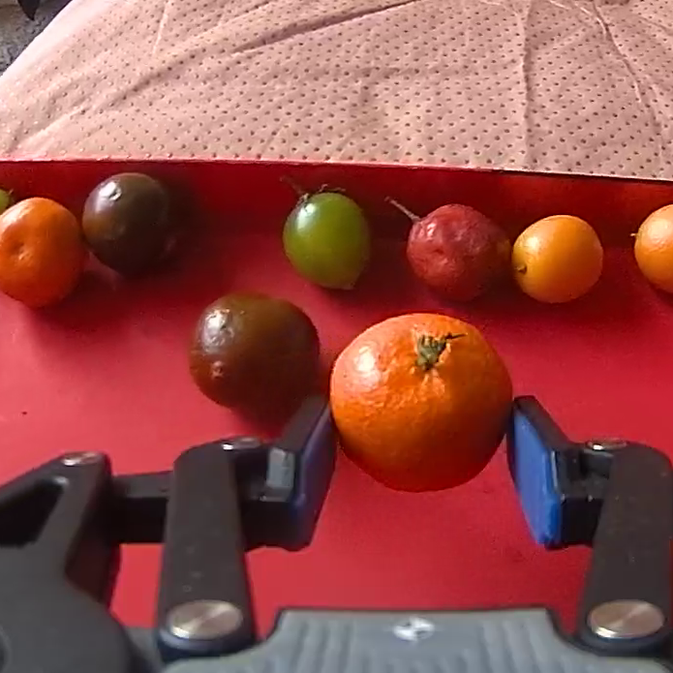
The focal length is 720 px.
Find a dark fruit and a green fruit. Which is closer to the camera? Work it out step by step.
Dark fruit: pixel (252, 343), depth ≈ 20.4 cm
Green fruit: pixel (327, 225), depth ≈ 24.8 cm
Depths: 20.4 < 24.8
Closer to the camera: dark fruit
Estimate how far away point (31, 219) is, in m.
0.23
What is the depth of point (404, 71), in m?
0.36
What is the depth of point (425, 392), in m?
0.14
